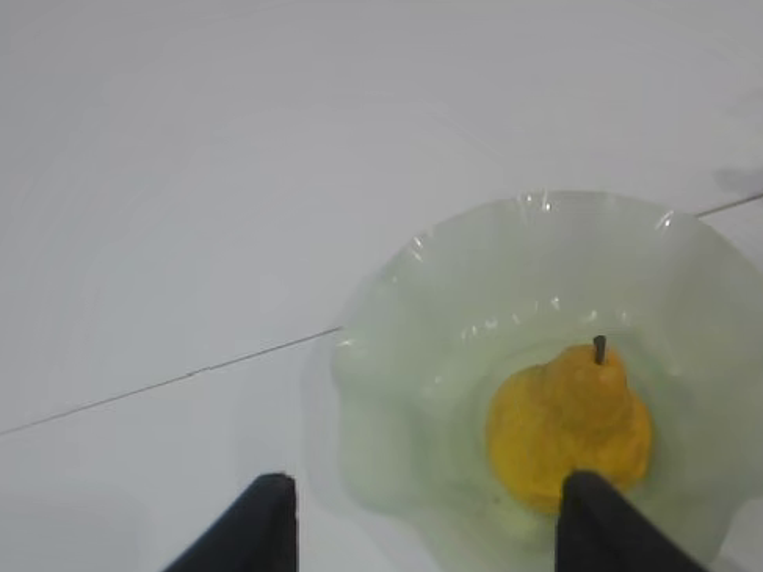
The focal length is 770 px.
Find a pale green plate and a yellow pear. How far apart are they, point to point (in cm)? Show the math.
Pale green plate: at (516, 279), depth ≈ 43.0 cm
Yellow pear: at (564, 416), depth ≈ 32.2 cm
Gap in the image plane ≈ 6.4 cm
Depth gap = 43.0 - 32.2 = 10.8 cm
Distance = sqrt(gap in the image plane^2 + depth gap^2) = sqrt(6.4^2 + 10.8^2) = 12.6 cm
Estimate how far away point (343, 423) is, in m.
0.37
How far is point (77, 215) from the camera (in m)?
0.57
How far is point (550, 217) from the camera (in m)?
0.42
